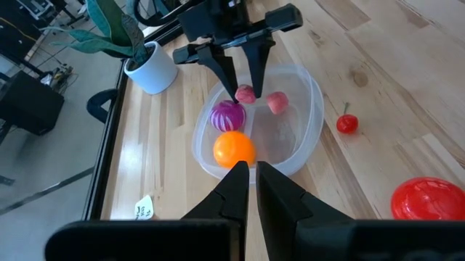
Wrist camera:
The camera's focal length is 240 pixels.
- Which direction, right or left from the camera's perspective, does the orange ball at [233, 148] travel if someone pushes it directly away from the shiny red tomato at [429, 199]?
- Left.
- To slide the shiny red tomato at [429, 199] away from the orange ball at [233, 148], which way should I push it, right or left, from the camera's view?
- Right.
